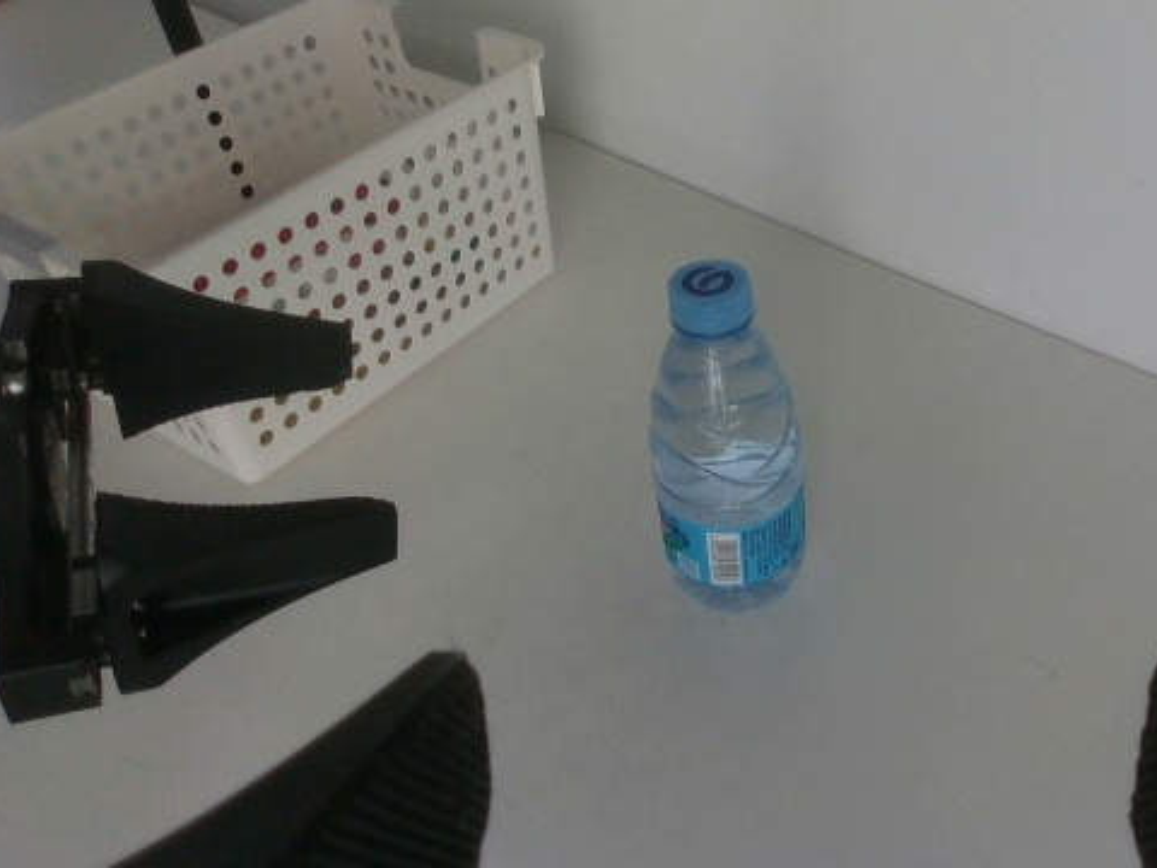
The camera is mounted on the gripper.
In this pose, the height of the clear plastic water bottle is 16.2 centimeters.
